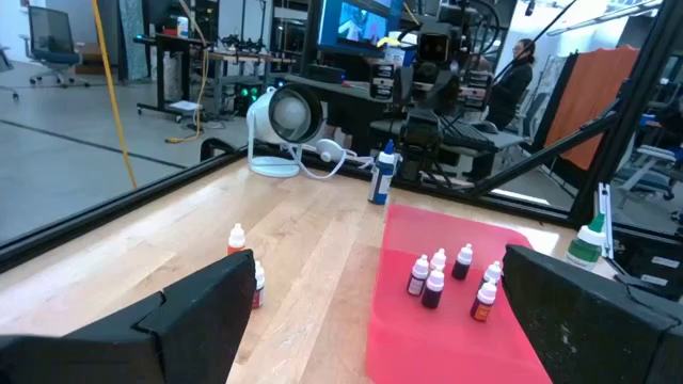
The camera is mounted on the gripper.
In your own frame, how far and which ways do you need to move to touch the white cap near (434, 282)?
right 0.087 metres / down 0.160 metres / forward 0.222 metres

